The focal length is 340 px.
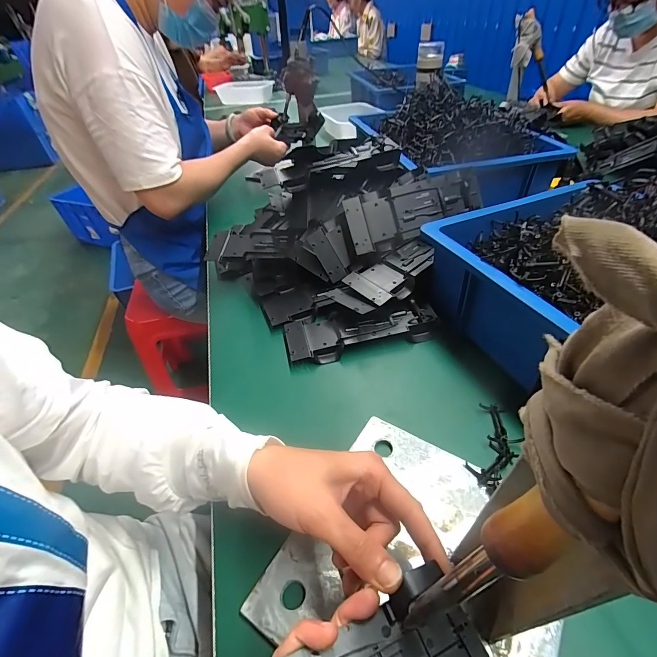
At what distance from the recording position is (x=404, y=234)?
1.567 ft

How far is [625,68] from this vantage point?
111.9 centimetres

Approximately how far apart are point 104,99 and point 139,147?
0.08m

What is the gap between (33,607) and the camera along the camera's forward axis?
7.92 inches

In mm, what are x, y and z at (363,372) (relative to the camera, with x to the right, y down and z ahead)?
(45, 56, 414)

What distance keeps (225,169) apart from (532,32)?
956 millimetres

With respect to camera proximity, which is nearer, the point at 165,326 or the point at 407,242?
the point at 407,242

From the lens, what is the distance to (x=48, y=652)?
0.656 ft

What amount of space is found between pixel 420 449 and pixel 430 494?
0.04 meters

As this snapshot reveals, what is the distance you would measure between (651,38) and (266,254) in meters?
1.41

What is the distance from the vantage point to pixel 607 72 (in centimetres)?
117.5

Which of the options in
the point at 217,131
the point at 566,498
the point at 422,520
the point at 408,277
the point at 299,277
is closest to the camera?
the point at 566,498

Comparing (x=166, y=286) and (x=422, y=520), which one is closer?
(x=422, y=520)

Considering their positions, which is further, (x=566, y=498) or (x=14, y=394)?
(x=14, y=394)

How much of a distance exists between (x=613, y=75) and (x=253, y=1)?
1916 mm

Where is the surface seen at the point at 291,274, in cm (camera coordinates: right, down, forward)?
(-5.2, -7.8, 53.0)

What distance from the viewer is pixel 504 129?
26.49 inches

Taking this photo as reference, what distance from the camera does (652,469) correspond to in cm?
7.0

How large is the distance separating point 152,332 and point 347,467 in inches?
38.54

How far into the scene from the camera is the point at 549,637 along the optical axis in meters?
0.20

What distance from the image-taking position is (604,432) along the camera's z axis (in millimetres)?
80

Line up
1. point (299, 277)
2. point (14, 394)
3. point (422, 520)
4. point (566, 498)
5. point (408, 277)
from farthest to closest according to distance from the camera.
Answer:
1. point (299, 277)
2. point (408, 277)
3. point (14, 394)
4. point (422, 520)
5. point (566, 498)

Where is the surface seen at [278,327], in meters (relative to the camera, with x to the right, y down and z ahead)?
(-0.065, 0.001, 0.474)
